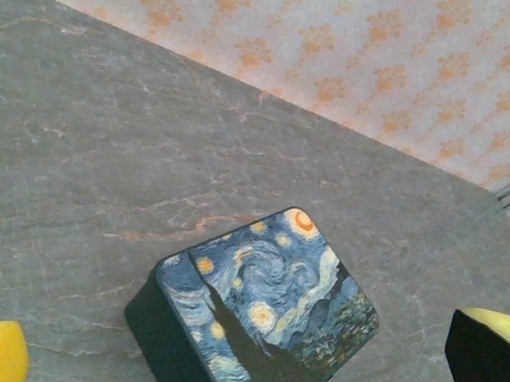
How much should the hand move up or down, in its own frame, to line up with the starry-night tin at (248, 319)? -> Down 6.0 inches
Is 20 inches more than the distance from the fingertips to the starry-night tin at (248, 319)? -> Yes
